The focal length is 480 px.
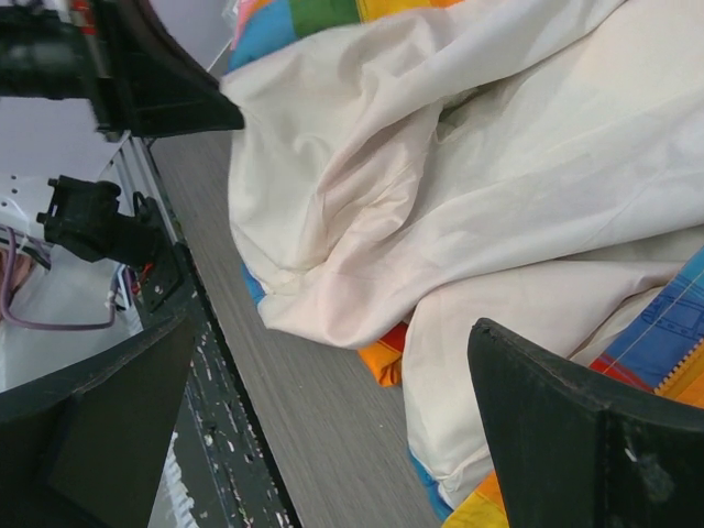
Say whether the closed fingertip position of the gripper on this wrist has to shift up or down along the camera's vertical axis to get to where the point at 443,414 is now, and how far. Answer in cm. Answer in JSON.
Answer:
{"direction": "down", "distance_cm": 7.1}

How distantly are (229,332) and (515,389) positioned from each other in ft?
1.447

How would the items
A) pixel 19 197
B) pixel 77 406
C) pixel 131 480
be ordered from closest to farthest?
pixel 77 406 → pixel 131 480 → pixel 19 197

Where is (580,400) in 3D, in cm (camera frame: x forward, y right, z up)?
(8.3, 4.0, -2.4)

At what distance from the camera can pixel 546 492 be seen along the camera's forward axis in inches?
3.79

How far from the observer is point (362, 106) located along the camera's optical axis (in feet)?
1.146

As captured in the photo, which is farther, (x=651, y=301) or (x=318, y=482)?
(x=318, y=482)

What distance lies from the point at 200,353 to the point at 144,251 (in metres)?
0.191

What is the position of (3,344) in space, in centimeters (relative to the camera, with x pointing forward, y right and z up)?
(89.2, -67.7, -15.7)

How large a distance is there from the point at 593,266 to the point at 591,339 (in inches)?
1.50

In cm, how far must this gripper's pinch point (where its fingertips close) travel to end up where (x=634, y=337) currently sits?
17.3

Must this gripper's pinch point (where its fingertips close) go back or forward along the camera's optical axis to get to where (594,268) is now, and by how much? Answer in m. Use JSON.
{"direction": "forward", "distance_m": 0.104}

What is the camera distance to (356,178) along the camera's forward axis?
0.360 metres

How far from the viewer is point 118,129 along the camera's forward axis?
338 mm

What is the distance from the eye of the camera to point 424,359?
30.0 cm

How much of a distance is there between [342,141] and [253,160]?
0.080 m

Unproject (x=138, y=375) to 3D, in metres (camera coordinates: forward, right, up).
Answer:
(0.107, -0.049, -0.026)

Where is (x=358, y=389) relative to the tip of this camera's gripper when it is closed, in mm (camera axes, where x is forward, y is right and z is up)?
(248, 13, -85)

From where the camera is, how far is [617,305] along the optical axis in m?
0.245

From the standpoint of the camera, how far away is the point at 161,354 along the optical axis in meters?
0.122

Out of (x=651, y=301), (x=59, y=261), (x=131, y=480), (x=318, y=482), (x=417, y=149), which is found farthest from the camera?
(x=59, y=261)

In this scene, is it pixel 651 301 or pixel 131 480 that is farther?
pixel 651 301

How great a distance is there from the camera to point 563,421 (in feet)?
0.292

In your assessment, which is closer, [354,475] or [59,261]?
[354,475]

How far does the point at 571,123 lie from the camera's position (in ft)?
1.051

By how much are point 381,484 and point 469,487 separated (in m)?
0.091

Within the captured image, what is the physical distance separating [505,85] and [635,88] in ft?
0.290
